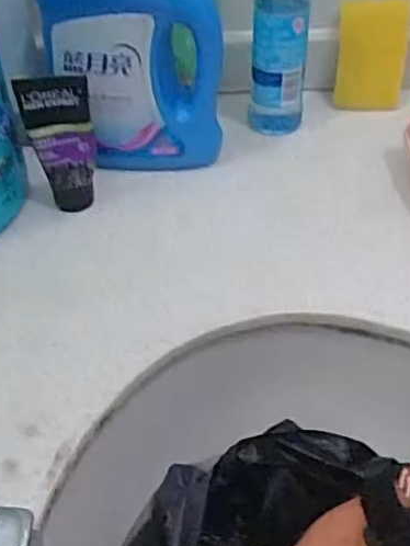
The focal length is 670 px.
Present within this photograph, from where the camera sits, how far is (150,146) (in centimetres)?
57.6

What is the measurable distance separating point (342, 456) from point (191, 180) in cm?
26.3

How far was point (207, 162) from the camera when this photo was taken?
1.945ft

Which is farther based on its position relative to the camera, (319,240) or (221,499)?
(319,240)

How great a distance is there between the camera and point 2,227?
1.770 ft

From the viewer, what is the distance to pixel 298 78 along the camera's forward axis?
61.4 centimetres

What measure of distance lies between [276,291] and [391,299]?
0.263ft

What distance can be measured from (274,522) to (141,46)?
368 mm

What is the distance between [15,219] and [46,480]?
24.9cm

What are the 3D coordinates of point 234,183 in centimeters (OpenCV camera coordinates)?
(2.4, -7.4, 57.6)

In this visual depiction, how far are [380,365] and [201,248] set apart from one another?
16.0 centimetres

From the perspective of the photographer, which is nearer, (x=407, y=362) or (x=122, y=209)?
(x=407, y=362)

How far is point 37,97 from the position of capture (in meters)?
0.504

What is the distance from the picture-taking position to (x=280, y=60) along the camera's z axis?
59.1 centimetres

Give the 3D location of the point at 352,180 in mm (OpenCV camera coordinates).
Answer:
(125, -77, 586)

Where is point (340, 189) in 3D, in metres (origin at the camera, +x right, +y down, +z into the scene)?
(0.113, -0.069, 0.574)

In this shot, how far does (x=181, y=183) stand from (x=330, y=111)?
176 millimetres

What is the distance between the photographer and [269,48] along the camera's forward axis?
58.3cm

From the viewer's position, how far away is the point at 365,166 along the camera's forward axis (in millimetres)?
595

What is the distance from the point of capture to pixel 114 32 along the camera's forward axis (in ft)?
1.709

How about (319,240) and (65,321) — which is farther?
(319,240)
